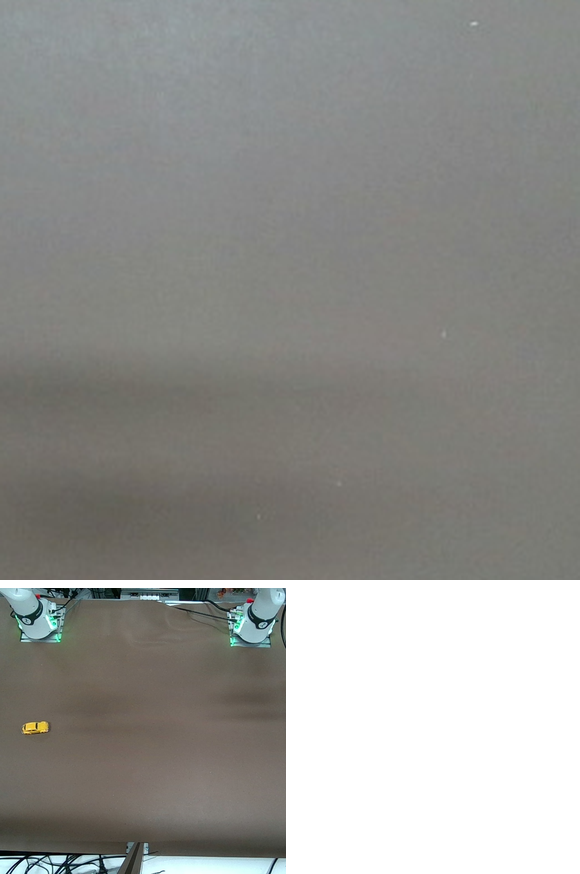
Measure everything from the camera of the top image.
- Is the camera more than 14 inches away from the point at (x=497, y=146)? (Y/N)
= Y
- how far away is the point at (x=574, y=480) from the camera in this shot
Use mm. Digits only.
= 611
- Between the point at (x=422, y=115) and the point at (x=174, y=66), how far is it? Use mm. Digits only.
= 156
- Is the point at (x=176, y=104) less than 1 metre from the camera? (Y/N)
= Y
